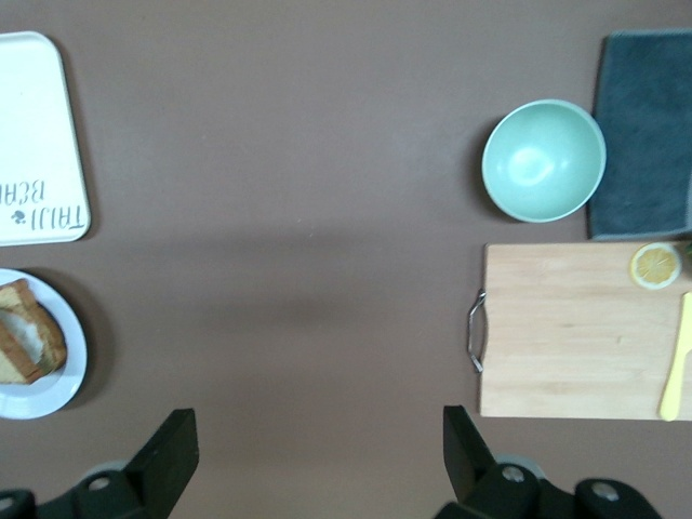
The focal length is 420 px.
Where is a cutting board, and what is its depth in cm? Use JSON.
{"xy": [580, 340], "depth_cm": 54.1}
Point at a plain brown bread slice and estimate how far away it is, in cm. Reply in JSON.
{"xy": [17, 300], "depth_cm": 54.9}
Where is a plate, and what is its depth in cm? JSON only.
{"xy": [39, 399], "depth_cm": 59.7}
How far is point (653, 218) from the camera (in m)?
0.515
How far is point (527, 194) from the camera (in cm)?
51.1
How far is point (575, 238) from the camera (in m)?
0.530
